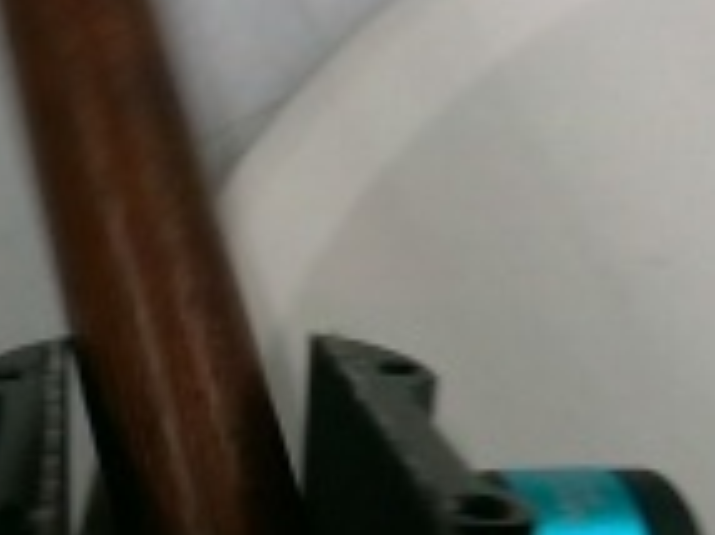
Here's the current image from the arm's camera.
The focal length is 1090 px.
### Which is nearest the camera out of the surface at [182, 432] and the surface at [307, 177]? Use a full sentence.
Of the surface at [182, 432] and the surface at [307, 177], the camera is closer to the surface at [182, 432].

### Need depth of the surface at [642, 12] from the camera. Answer in m. Use a full sentence.
The estimated depth of the surface at [642, 12] from the camera is 0.137 meters.

### How distant is the surface at [452, 197] from the surface at [182, 432], in m? Use a full sentence.
The vector from the surface at [182, 432] to the surface at [452, 197] has a length of 0.048 meters.

### is the surface at [402, 442] closer than 0.2 meters to the camera
Yes

### I need the actual distance from the surface at [307, 177] to the surface at [642, 12], not the on-screen one. Answer in m. Use a full sentence.
Between the surface at [307, 177] and the surface at [642, 12], the distance is 0.042 meters.

### is the surface at [452, 197] closer than 0.08 meters to the camera
No

### How far back from the lens is the surface at [187, 172], in m? Use a full sentence.
The surface at [187, 172] lies at roughly 0.115 meters from the camera.

